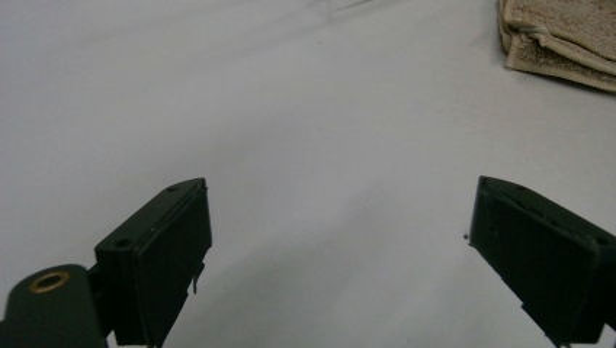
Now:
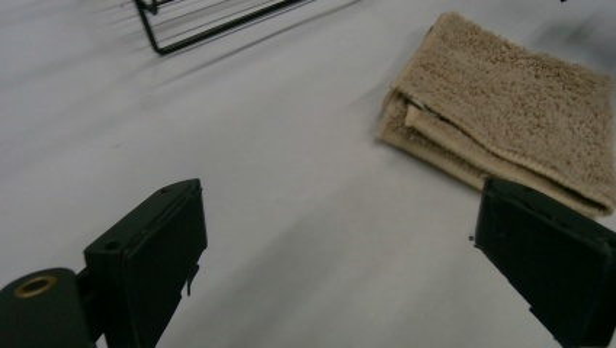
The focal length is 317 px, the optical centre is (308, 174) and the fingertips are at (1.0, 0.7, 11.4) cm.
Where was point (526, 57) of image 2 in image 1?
out of view
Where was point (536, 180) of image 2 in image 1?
out of view
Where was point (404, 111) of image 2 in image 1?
[530, 41]
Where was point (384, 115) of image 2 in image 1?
[511, 48]
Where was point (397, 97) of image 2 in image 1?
[517, 30]
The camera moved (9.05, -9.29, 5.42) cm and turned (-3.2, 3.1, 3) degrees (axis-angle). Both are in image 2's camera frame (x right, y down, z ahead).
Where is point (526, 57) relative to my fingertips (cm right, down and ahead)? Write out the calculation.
Match in image 1: out of view, so can't triangulate
Depth by eye ≈ 22.2 cm
Right of the camera ≈ 15.5 cm
Down from the camera ≈ -8.3 cm
From the fingertips = (right, down, depth) − fingertips = (15.5, -8.3, 22.2) − (1.0, 0.7, 11.4) = (14.5, -9.0, 10.8) cm
Between the fingers? no
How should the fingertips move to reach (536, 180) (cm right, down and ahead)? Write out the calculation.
Match in image 1: out of view, so can't triangulate
Depth by eye ≈ 16.6 cm
Right of the camera ≈ 12.1 cm
Down from the camera ≈ 0.3 cm
From the fingertips = (right, down, depth) − fingertips = (12.1, 0.3, 16.6) − (1.0, 0.7, 11.4) = (11.1, -0.4, 5.2) cm
Between the fingers? no
